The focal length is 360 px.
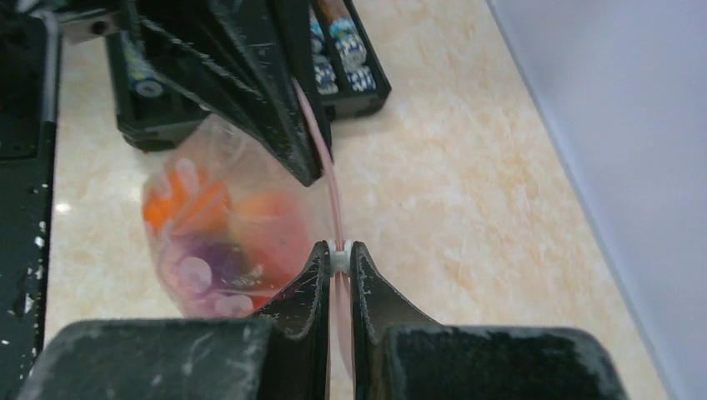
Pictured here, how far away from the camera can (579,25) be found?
1.868ft

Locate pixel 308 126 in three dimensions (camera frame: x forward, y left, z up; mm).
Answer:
(131, 16, 28)

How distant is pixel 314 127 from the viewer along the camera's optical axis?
0.13 metres

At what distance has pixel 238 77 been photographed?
126 mm

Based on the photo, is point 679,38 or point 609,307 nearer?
point 679,38

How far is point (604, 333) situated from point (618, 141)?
0.28m

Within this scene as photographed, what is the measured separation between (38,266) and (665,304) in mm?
770

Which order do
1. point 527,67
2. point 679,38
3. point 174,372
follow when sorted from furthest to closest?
1. point 527,67
2. point 679,38
3. point 174,372

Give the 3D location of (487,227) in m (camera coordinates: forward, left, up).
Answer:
(0.508, -0.189, -0.036)

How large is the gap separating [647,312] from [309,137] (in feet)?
2.03

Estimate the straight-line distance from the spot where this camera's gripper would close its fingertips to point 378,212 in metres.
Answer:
0.33

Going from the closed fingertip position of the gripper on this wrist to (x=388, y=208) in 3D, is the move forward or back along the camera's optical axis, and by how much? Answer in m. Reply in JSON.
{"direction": "forward", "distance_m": 0.332}

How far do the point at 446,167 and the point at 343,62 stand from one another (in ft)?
0.69

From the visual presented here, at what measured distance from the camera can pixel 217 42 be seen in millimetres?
125

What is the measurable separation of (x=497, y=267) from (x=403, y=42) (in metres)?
0.40

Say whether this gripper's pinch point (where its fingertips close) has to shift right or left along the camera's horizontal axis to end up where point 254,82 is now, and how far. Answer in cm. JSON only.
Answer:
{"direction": "left", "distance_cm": 3.0}

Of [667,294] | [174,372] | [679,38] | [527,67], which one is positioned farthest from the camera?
[527,67]

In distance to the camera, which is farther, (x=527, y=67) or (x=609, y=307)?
(x=527, y=67)

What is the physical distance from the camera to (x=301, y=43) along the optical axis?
0.12 metres

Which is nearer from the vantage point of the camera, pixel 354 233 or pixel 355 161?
pixel 354 233

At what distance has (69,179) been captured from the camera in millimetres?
397

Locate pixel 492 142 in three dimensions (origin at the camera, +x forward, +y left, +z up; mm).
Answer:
(572, -220, 96)

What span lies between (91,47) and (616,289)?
801 millimetres

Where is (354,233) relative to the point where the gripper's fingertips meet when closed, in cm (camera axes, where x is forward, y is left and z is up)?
(30.7, -0.5, -1.9)

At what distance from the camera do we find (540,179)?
1.864ft

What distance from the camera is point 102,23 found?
0.13 metres

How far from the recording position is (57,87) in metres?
0.43
